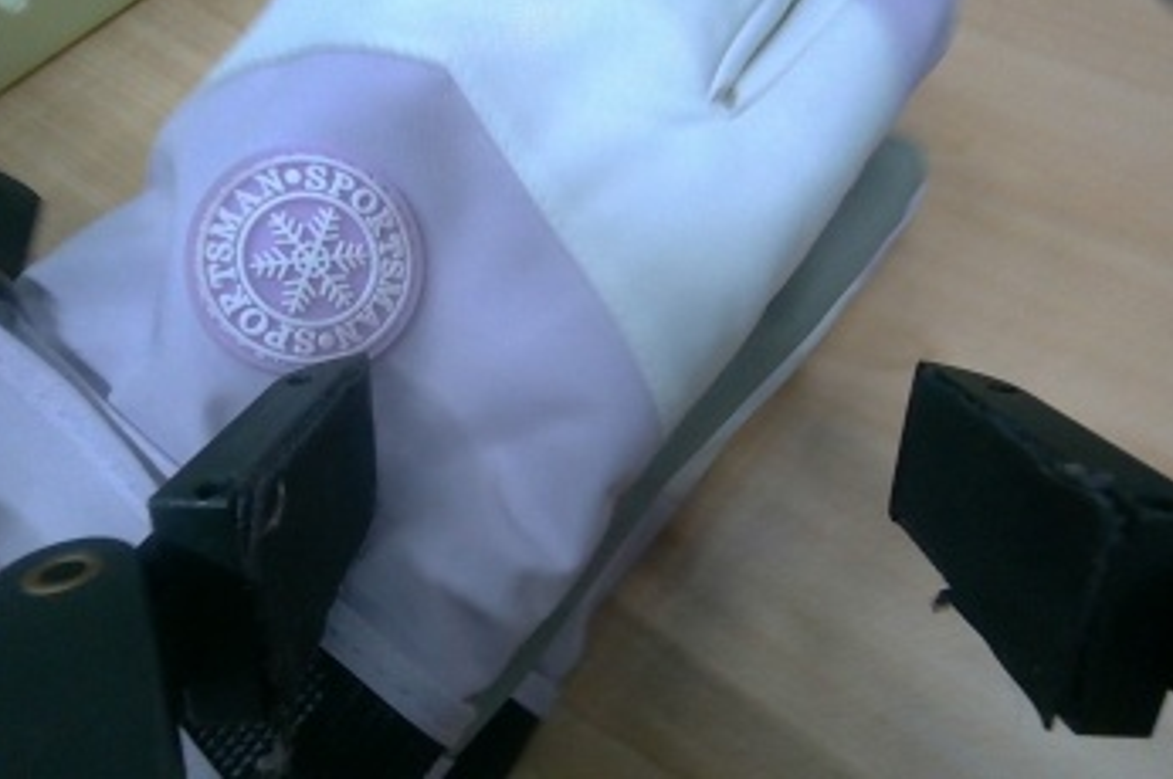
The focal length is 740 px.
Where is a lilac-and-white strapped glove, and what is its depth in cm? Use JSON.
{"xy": [506, 171], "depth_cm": 10.0}
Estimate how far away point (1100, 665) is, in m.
0.066
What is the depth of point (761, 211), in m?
0.104
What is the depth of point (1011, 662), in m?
0.076
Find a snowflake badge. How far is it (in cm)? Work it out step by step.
Pixel: (306, 252)
Edges: (191, 262), (418, 262)
Apparent size = 418 − 191 = 227 px
Physical size ≈ 2.7 cm
Depth = focal length × physical size / apparent size = 740 × 2.7 / 227 = 8.8 cm
